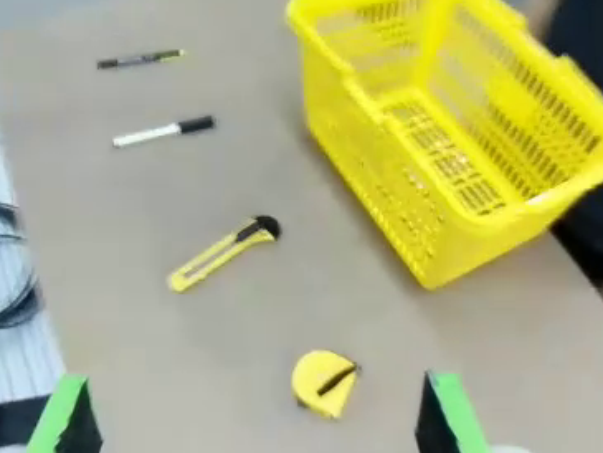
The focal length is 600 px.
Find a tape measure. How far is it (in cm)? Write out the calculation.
Location: (324, 382)
Edge pixels: (294, 367), (348, 394)
Apparent size = √((348 - 294)² + (394 - 367)²) = 60 px
Physical size ≈ 6.0 cm
Distance = focal length × physical size / apparent size = 600 × 6.0 / 60 = 60.0 cm
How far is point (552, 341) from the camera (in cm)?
61.0
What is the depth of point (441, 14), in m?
0.73
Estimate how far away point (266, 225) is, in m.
0.69
